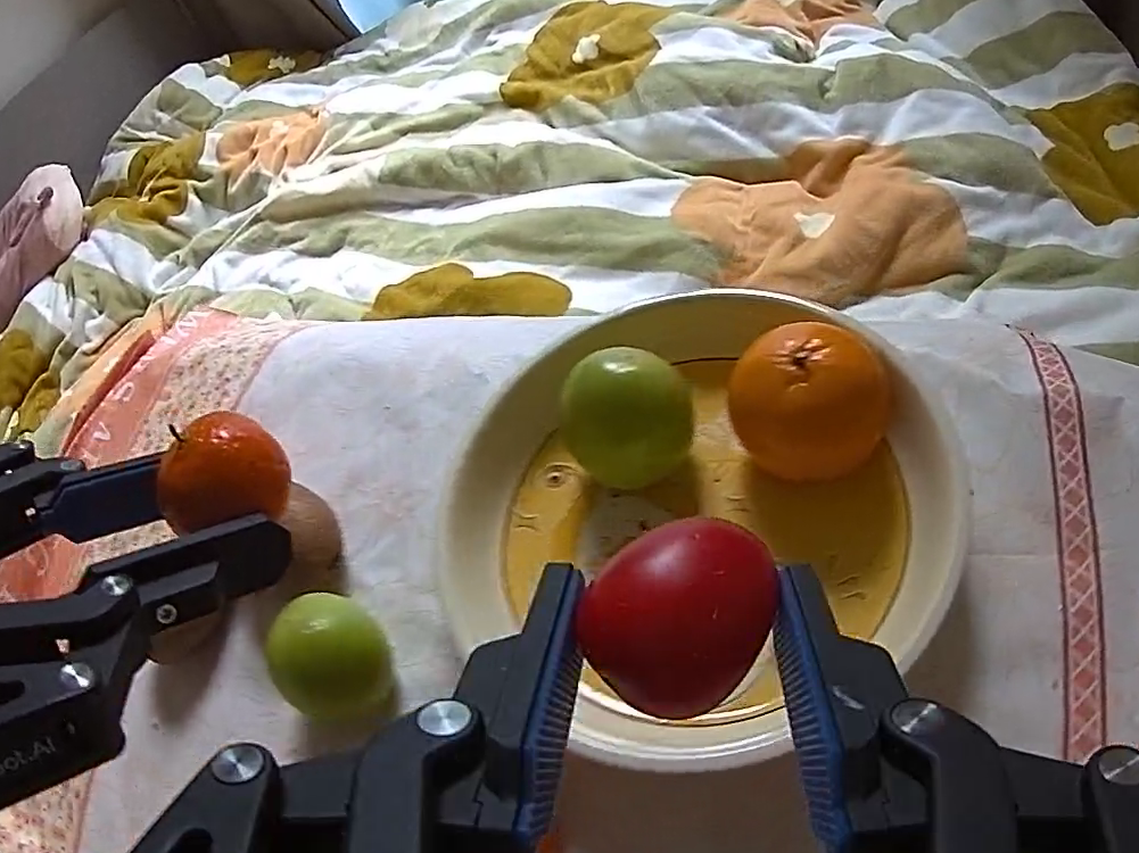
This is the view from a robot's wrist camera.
**Suppose a camera move to centre the bowl at (885, 532) is too large. Which side of centre will the bowl at (885, 532) end up on, right or left?**
left

**Suppose someone insists the red tomato at (676, 619) is not farther from the camera than the green apple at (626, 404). Are they right or wrong?**
right

**Would the camera flash's light be weaker by the time it reached the green apple than at the red tomato at (676, 619)?**
yes

